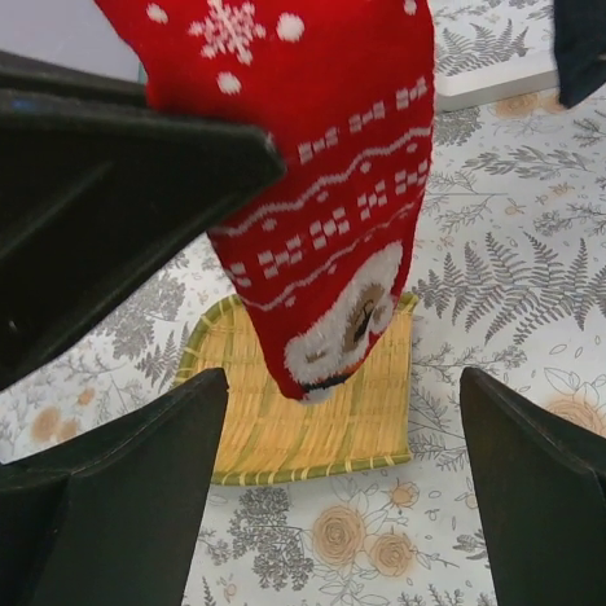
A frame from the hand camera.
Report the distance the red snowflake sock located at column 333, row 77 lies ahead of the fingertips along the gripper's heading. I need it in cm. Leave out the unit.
3.6

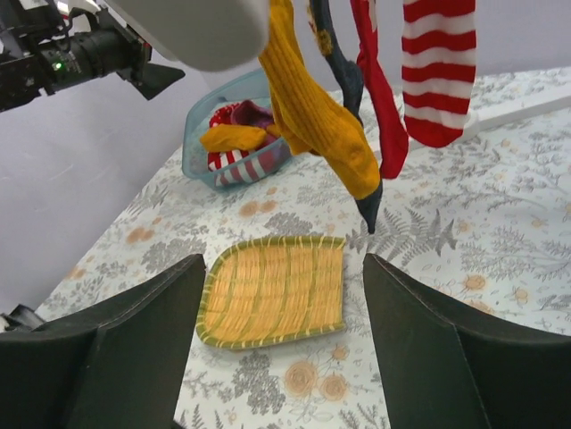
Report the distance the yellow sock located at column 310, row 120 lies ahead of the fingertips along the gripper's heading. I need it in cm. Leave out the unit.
7.0

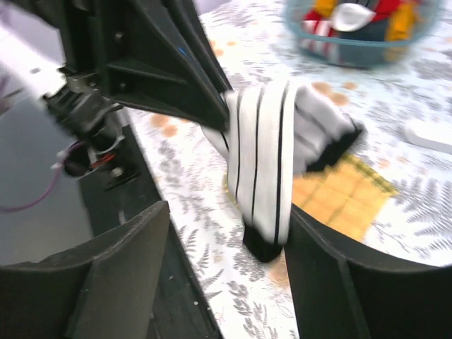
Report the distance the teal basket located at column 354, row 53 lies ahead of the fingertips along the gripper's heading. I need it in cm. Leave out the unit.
37.7

